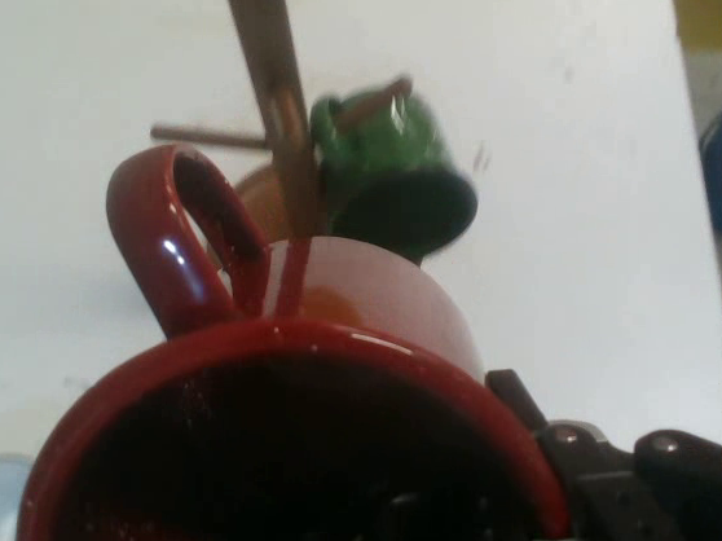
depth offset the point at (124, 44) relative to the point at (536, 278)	108 mm
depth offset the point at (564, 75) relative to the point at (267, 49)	281 mm
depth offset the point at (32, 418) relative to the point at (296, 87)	146 mm
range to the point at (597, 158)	585 mm
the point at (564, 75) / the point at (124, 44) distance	357 mm
